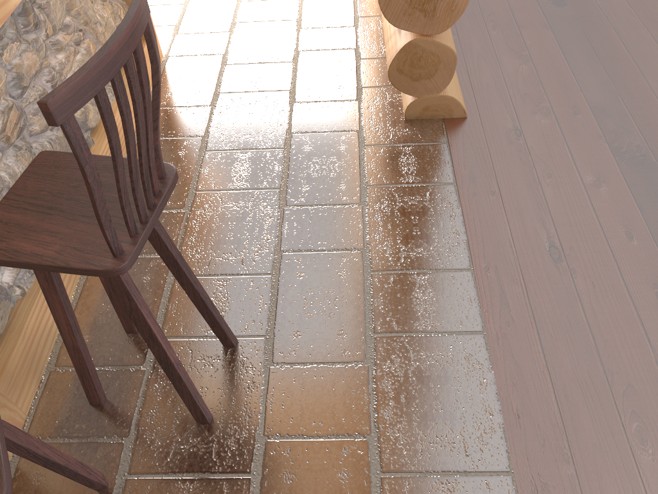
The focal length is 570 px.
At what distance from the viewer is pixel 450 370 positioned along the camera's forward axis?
203cm

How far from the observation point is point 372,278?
91.5 inches

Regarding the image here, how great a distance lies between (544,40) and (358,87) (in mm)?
1214

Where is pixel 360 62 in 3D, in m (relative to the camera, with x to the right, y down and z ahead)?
(0.19, -1.10, 3.40)

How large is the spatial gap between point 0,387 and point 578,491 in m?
1.86

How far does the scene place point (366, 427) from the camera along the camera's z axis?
1.91 m

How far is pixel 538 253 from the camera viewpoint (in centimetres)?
237

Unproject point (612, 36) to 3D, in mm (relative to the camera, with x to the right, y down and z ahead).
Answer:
(1714, -1272, 3443)

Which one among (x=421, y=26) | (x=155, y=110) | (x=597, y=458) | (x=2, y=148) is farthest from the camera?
(x=421, y=26)

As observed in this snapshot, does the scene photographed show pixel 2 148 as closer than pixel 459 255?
Yes

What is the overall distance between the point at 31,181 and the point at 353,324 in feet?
3.95

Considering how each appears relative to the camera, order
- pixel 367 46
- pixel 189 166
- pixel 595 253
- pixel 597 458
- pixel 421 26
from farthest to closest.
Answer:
pixel 367 46, pixel 189 166, pixel 421 26, pixel 595 253, pixel 597 458

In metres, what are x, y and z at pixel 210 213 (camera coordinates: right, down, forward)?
(-0.55, -0.16, 2.62)

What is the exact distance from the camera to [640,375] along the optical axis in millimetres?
1980

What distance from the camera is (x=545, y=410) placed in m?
1.92

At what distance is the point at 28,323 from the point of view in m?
2.03

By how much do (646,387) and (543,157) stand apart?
3.99ft

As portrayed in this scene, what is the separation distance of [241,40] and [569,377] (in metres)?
2.80

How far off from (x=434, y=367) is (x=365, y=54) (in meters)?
2.13

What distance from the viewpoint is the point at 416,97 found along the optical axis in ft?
9.61

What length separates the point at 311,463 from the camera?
6.04 feet

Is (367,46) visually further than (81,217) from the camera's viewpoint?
Yes
